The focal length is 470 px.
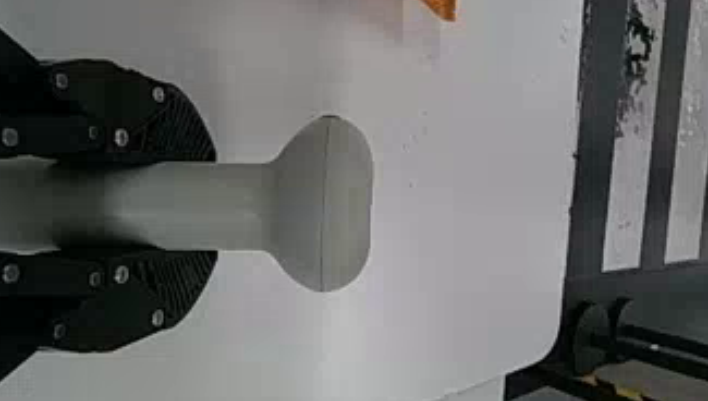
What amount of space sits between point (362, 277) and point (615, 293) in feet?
7.592

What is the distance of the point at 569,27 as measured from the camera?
45.4 centimetres

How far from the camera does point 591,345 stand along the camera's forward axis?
2020mm

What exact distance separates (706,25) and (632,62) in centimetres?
98.5

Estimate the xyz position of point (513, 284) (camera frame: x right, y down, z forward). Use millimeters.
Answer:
(147, 77, 433)

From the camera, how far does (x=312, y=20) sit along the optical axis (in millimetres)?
287

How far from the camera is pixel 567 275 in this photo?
6.389 feet

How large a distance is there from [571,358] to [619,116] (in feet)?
3.613

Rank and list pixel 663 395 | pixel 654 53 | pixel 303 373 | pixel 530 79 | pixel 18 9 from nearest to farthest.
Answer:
pixel 18 9 < pixel 303 373 < pixel 530 79 < pixel 663 395 < pixel 654 53

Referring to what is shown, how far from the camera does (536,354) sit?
465 mm

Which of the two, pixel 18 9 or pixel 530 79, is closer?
pixel 18 9

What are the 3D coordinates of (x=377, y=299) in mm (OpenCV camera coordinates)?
(17, 71, 337)

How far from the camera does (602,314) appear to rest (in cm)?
207.5

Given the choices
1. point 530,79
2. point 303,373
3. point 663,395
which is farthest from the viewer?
point 663,395

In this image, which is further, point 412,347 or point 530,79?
point 530,79

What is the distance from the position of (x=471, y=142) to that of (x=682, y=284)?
3088mm

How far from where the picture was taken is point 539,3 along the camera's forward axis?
0.422 meters

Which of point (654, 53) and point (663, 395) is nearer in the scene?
point (663, 395)

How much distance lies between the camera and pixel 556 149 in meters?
0.458

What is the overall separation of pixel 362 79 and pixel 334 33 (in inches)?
1.36

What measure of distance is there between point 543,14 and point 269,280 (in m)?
0.343

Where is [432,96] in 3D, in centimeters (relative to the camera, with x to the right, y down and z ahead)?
(5.9, -7.7, 35.2)

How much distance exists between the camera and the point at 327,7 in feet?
0.960
